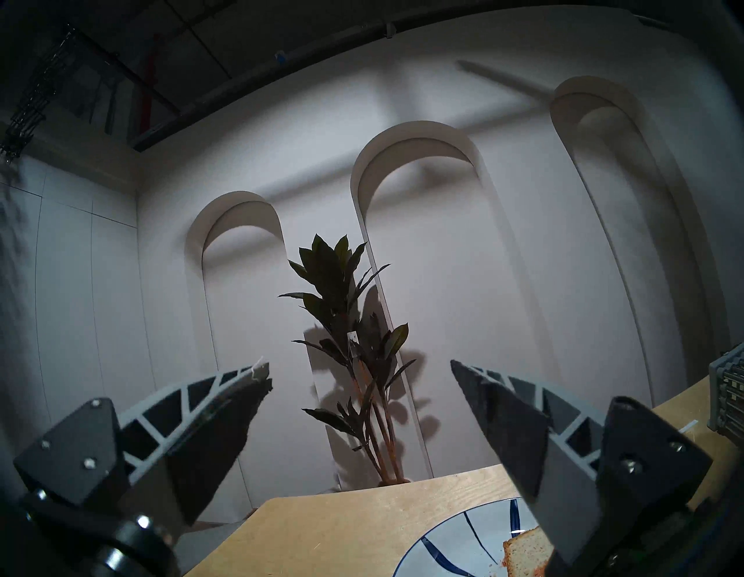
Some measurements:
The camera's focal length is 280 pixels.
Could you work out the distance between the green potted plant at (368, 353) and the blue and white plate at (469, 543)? 47.6 in
